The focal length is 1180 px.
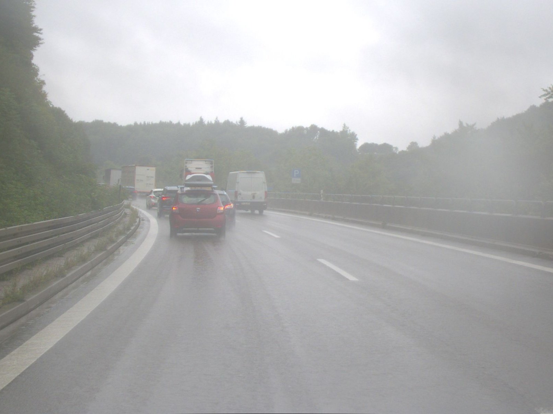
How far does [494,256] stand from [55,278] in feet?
41.3

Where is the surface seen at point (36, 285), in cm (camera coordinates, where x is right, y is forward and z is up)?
(-316, 1558, -102)

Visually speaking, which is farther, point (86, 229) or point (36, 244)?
point (86, 229)

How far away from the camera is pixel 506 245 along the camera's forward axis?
99.1 ft

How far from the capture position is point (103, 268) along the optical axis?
22.4 m

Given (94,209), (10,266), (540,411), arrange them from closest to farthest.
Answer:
1. (540,411)
2. (10,266)
3. (94,209)

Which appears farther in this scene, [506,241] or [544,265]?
[506,241]

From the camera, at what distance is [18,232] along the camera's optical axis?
1649cm

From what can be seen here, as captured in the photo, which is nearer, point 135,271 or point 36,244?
point 36,244

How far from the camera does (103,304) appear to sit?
15776 mm

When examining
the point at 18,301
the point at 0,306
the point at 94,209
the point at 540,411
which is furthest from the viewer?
the point at 94,209

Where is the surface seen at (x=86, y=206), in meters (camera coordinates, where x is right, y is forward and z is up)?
(-4.80, 29.95, 0.01)

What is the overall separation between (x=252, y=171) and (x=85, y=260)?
157ft

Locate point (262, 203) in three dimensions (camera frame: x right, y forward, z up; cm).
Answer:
(-80, 6913, 21)

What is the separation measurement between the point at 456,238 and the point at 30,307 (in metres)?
23.0

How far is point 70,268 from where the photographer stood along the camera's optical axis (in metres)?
19.0

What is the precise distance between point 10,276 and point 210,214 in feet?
58.7

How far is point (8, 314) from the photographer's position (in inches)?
525

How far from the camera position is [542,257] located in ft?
87.0

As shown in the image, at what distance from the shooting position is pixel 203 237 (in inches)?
1375

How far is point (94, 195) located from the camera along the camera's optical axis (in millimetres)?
32040

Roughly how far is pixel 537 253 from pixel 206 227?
11.2 metres

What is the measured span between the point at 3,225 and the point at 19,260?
1793 millimetres
